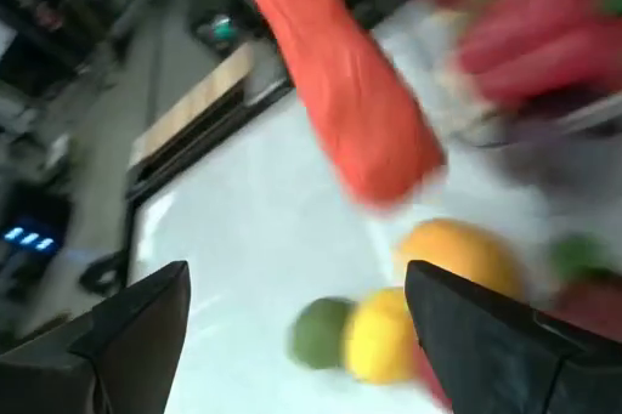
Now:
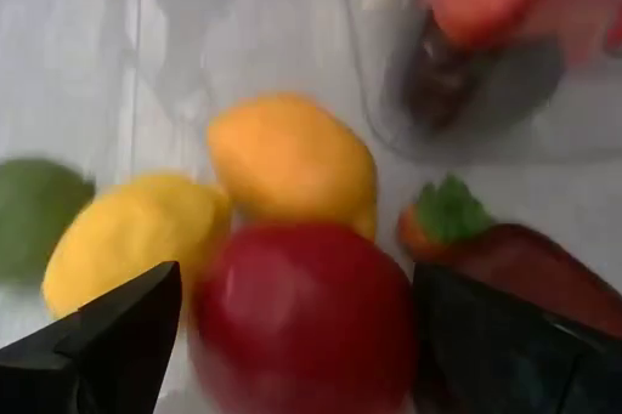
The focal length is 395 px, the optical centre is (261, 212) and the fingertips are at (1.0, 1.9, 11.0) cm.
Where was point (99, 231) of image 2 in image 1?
[373, 330]
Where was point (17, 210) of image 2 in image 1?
[324, 328]
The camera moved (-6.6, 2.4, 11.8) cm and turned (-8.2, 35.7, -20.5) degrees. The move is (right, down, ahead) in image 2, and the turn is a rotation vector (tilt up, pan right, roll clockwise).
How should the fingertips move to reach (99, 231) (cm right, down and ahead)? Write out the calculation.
In image 1: (373, 330)
Lens distortion: small
Corrected for the turn = (373, 330) rotated by (8.2, -35.7, 20.5) degrees = (83, 261)
Disparity in y = 261 - 231 = 30 px
Pixels from centre = 261 - 212 = 49 px
Depth = (focal length · move down - pixels from centre · move ahead) / disparity = (395 · 2.4 - 49 · 11.8) / 30 = (948 - 578.2) / 30 = 369.8 / 30 = 12.3 cm
Right of the camera = (x - centre x) · depth / focal length = (99 - 261) · 12.3 / 395 = -5.0 cm
Down from the camera = (y - centre y) · depth / focal length = (231 - 212) · 12.3 / 395 = 0.6 cm
From the fingertips = (right, down, depth) - fingertips = (-5.0, 0.6, 12.3) - (1.0, 1.9, 11.0) = (-6.0, -1.3, 1.3) cm
Would closing now pinch that exact spot? no
